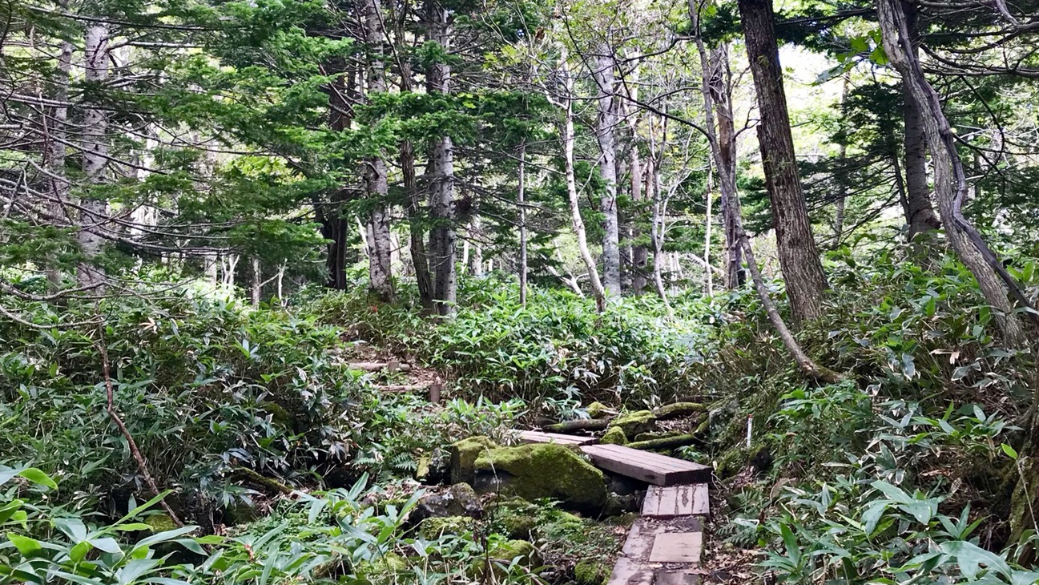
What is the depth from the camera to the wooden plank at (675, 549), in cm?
566.8
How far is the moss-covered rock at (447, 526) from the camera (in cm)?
540.2
